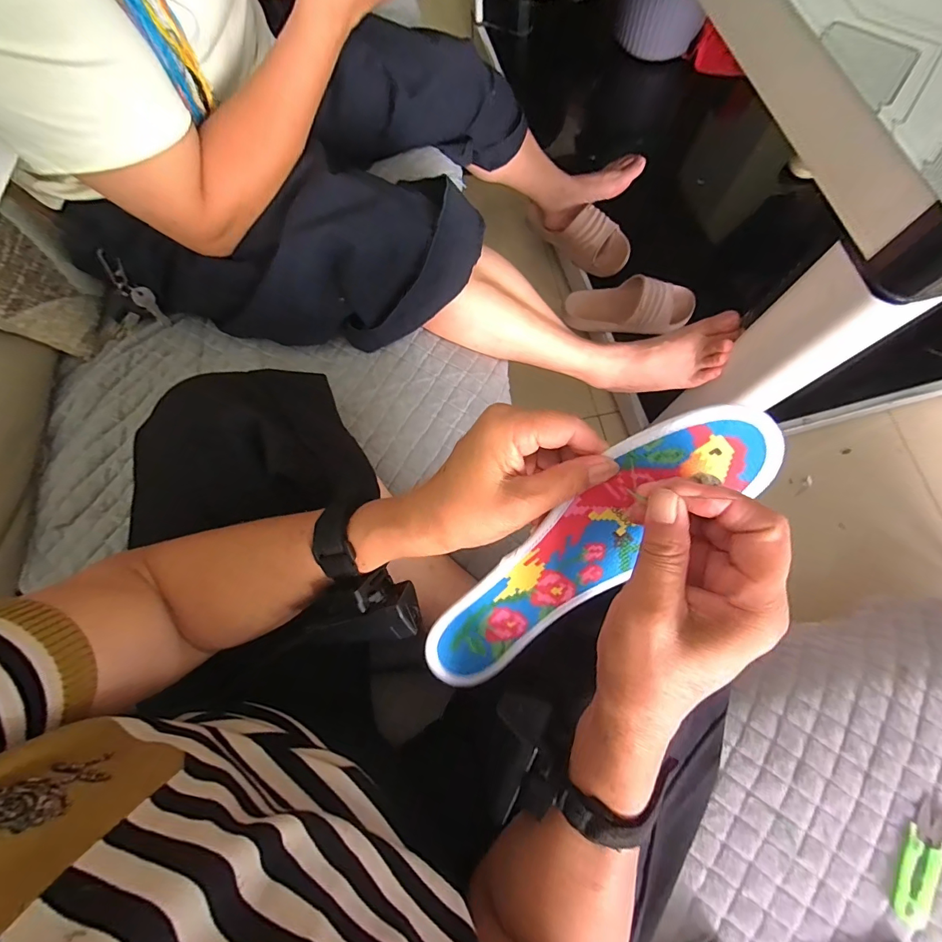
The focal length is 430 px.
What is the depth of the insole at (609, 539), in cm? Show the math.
Opposite edges: (426, 663), (776, 423)
Actual size across the line of sight ≈ 25.4 cm
Apparent size = √((776 − 426)² + (663 − 423)²) = 424 px
Distance = focal length × actual size ÷ apparent size = 430 × 25.4 ÷ 424 = 25.8 cm
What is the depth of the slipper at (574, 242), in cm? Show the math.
Opposite edges: (531, 206), (615, 275)
Actual size across the line of sight ≈ 23.0 cm
Apparent size = √((615 − 531)² + (275 − 206)²) = 109 px
Distance = focal length × actual size ÷ apparent size = 430 × 23.0 ÷ 109 = 90.7 cm
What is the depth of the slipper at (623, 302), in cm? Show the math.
Opposite edges: (564, 302), (695, 308)
Actual size across the line of sight ≈ 25.8 cm
Apparent size = √((695 − 564)² + (308 − 302)²) = 131 px
Distance = focal length × actual size ÷ apparent size = 430 × 25.8 ÷ 131 = 84.7 cm
